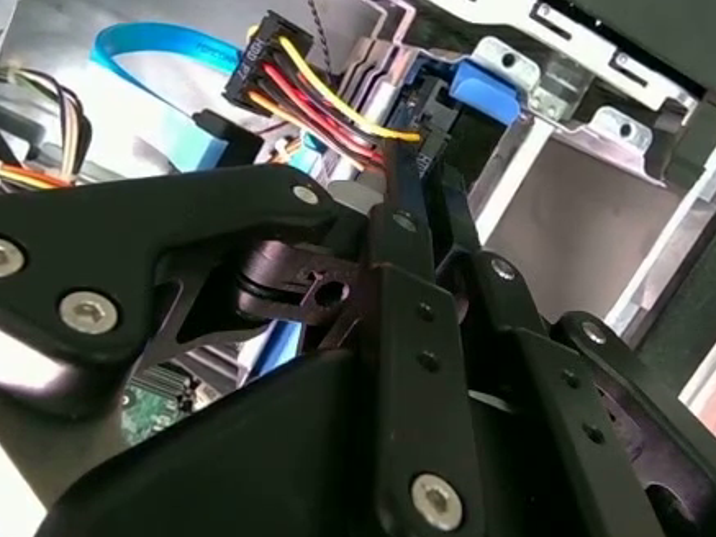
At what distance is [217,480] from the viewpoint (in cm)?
6.7

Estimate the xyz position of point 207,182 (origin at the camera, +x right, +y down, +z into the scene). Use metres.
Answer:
(-0.024, -0.014, 0.103)

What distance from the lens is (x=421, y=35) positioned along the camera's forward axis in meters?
0.18

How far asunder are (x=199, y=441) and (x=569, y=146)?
236 mm

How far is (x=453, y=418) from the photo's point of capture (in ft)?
0.26

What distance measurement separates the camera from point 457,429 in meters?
0.08

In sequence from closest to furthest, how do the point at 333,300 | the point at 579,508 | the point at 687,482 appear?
the point at 579,508
the point at 687,482
the point at 333,300

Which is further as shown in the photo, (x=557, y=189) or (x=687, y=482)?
(x=557, y=189)

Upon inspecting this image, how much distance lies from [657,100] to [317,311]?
9.6 centimetres

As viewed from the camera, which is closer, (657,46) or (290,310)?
(290,310)

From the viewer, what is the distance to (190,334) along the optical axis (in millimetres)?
110

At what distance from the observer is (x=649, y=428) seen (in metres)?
0.10

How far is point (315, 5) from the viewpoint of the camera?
0.29 meters

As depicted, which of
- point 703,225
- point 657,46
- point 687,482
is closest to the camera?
point 687,482

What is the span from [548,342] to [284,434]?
47mm

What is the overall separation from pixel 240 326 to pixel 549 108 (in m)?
0.10

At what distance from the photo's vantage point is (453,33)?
0.542 ft

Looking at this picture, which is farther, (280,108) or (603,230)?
(603,230)

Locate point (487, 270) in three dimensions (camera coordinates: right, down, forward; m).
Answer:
(0.025, 0.000, 0.123)

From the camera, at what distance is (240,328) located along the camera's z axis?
0.12 meters

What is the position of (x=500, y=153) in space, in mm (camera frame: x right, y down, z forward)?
(37, -30, 167)

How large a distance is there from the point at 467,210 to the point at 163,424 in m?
0.25

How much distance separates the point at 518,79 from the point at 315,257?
0.08m
